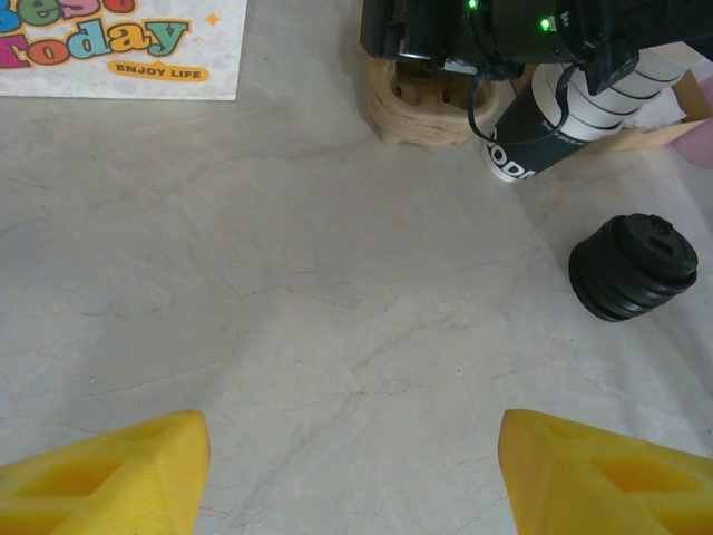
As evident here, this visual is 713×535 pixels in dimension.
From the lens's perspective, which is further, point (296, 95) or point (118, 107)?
point (296, 95)

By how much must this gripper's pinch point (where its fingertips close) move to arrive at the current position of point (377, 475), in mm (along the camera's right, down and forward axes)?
(19, 117, 229)

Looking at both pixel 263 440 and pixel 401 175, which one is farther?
pixel 401 175

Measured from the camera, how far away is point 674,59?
0.285 metres

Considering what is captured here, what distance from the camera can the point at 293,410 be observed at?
0.319m

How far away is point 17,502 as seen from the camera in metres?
0.059

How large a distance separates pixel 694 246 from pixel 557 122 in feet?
0.977

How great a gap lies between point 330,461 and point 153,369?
0.141 m

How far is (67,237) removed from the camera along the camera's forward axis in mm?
309

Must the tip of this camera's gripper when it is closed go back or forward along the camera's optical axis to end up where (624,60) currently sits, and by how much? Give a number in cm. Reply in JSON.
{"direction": "forward", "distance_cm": 10.6}

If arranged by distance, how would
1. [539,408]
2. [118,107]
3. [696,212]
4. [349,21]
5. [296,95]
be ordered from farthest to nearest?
[696,212] → [349,21] → [296,95] → [539,408] → [118,107]

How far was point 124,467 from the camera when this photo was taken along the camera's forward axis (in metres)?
0.067

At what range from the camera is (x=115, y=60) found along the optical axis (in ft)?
1.032

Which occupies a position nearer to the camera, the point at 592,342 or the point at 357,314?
the point at 357,314

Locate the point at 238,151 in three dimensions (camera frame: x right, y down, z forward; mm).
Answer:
(-95, -100, 371)

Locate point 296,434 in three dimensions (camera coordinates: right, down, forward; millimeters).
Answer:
(-38, 119, 314)

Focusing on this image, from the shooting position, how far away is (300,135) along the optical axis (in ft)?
1.294

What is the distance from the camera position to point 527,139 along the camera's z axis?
0.390 m

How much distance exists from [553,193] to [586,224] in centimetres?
5.0

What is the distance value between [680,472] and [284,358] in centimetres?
28.4

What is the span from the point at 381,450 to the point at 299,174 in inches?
9.27

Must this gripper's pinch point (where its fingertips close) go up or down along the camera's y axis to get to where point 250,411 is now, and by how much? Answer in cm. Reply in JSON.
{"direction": "down", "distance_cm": 6.6}

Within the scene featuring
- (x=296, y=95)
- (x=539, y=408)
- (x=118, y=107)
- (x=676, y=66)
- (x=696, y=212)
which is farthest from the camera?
(x=696, y=212)

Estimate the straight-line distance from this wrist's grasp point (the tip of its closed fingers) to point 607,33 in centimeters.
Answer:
21.0

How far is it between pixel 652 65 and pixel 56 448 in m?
0.461

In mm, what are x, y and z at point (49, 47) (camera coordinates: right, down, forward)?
(-203, -150, 292)

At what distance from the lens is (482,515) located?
336 millimetres
